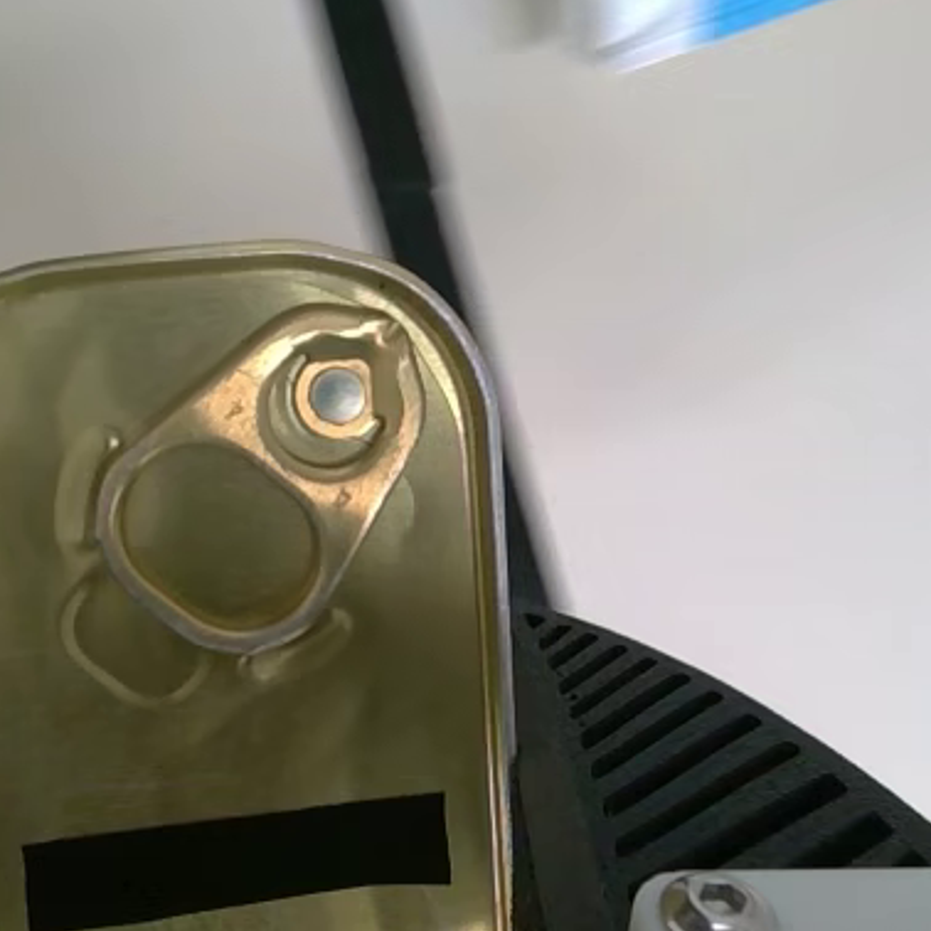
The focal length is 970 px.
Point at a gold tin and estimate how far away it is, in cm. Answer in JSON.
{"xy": [185, 486], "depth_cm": 8.3}
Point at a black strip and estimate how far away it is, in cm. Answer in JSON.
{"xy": [163, 873], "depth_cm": 8.7}
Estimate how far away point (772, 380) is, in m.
0.229
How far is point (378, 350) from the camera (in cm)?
8.3
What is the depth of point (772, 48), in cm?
22.3
